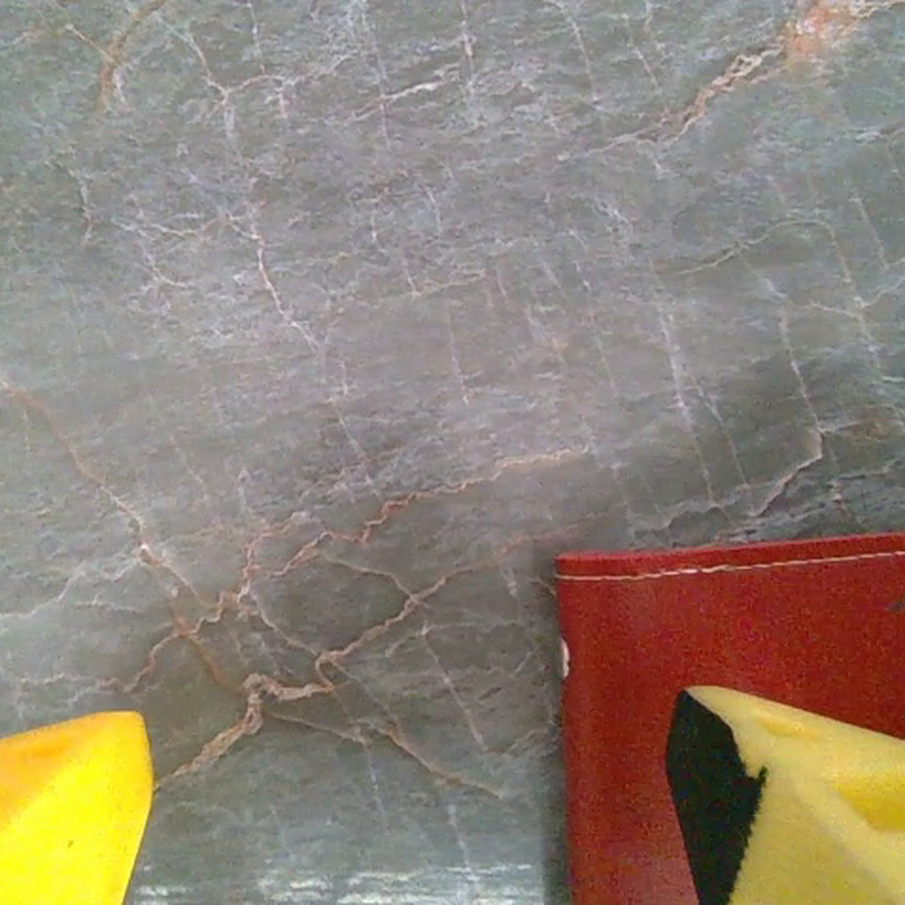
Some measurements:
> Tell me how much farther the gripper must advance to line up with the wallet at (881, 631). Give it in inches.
Looking down the gripper's axis, the fingertips are behind the wallet at (881, 631) by 1.1 in.
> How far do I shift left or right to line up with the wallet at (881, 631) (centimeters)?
The lateral move that lines the hand up with the wallet at (881, 631) is 7.7 cm right.
